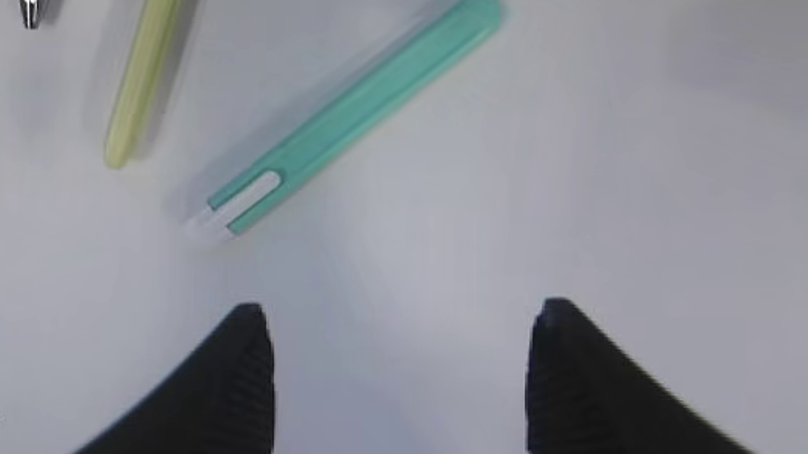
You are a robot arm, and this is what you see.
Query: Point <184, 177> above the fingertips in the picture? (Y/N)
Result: Y
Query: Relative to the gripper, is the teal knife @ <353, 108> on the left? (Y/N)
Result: Y
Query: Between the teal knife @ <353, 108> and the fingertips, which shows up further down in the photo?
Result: the fingertips
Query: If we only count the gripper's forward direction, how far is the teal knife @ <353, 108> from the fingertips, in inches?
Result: 5.3 inches
